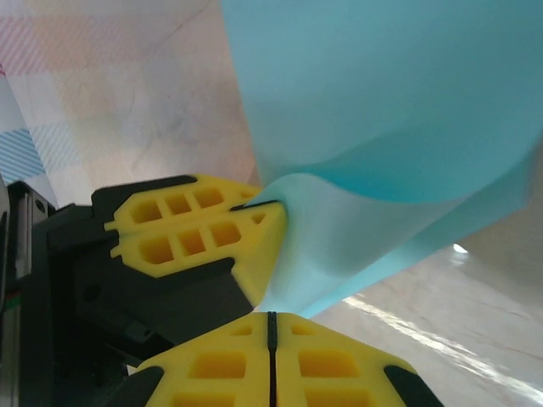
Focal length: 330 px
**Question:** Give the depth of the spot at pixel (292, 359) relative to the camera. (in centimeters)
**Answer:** 6.5

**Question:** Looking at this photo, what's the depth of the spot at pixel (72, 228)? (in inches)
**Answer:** 4.4

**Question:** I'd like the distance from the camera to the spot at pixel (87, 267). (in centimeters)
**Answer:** 10.5

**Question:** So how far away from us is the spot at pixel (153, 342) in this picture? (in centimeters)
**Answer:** 11.9

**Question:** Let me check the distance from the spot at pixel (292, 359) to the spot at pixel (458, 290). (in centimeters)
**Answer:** 6.2

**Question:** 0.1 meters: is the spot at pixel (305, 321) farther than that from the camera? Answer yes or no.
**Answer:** no

